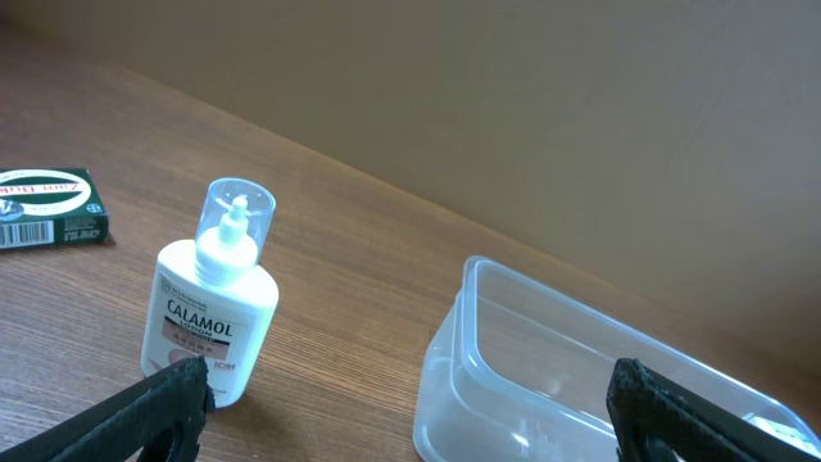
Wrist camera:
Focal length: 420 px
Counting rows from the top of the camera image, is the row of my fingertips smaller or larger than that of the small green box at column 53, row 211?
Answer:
Larger.
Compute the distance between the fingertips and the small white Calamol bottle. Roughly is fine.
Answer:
5 inches.
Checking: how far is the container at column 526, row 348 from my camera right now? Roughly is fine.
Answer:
14 inches.
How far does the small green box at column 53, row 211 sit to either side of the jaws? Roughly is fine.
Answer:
9 inches left.
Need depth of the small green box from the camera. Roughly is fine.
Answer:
11 inches.
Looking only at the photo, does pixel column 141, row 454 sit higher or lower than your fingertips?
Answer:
Lower.
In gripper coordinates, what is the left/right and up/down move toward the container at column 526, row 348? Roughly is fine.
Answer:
4 inches right; 7 inches down.
